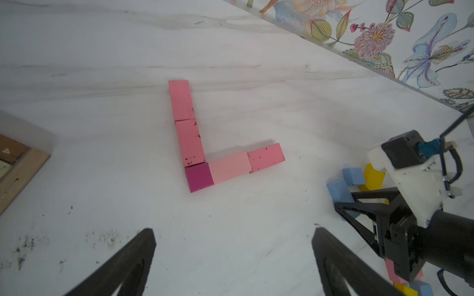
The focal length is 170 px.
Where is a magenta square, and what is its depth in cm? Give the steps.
Pixel: (198, 173)
Edges: (195, 165), (202, 188)
Size in the image = √((202 - 195)² + (188 - 165)²) = 24 px
Real size ≈ 2.9 cm
Depth = focal length · real size / size in the image = 170 · 2.9 / 24 = 20.5 cm
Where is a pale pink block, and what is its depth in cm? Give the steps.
Pixel: (232, 165)
Edges: (211, 173), (249, 161)
Size in the image = √((249 - 211)² + (173 - 161)²) = 40 px
Real size ≈ 5.8 cm
Depth = focal length · real size / size in the image = 170 · 5.8 / 40 = 24.6 cm
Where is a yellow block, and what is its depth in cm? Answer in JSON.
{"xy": [374, 177], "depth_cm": 30.7}
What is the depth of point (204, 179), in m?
0.216
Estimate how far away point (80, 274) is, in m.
0.168
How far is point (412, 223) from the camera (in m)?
0.185
